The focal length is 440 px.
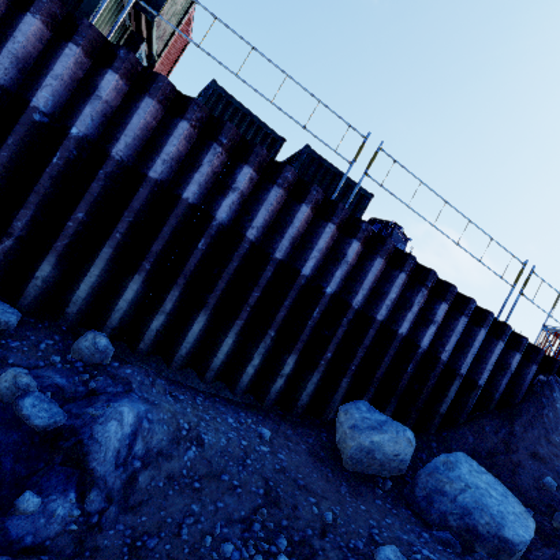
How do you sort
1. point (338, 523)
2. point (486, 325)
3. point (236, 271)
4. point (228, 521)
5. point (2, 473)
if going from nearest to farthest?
point (2, 473)
point (228, 521)
point (338, 523)
point (236, 271)
point (486, 325)

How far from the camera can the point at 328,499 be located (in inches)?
191

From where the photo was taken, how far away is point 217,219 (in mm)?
6258

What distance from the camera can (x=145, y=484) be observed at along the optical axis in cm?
410

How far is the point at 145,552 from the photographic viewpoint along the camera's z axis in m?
3.55

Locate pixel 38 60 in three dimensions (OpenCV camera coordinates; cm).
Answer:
(-292, -265, 572)

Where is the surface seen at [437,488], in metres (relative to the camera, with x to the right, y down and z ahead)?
(2.04, 2.69, 5.35)

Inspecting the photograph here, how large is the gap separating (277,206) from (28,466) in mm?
4408

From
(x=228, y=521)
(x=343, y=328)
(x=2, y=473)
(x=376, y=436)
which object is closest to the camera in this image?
(x=2, y=473)

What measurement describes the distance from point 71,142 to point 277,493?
488cm

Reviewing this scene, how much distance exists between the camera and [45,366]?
488cm

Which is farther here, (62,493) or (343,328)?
(343,328)

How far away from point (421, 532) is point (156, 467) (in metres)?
3.02

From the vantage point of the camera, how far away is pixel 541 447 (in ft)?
22.9

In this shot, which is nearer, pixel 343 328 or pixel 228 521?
pixel 228 521

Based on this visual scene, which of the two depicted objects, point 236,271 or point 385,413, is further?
point 385,413

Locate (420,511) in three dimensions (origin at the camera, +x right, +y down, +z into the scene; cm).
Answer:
(178, 293, 525)

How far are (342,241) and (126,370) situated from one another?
3683mm

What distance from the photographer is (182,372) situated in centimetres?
625

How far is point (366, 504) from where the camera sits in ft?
16.3

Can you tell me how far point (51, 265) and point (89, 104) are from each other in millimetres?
2068

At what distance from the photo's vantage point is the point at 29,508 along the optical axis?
3476 mm

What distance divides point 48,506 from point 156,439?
1108 millimetres
